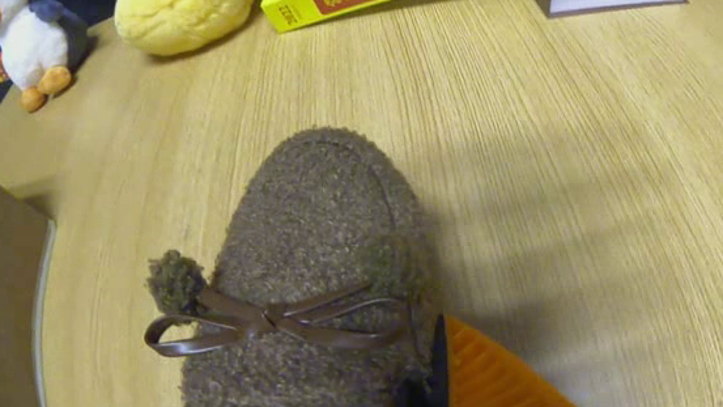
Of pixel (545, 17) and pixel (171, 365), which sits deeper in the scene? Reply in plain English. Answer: I'd go with pixel (545, 17).
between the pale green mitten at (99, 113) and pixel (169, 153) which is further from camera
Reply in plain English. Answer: No pale green mitten in view, so I can't say.
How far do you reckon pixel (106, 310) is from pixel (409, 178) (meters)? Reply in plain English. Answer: I get 0.251 m.
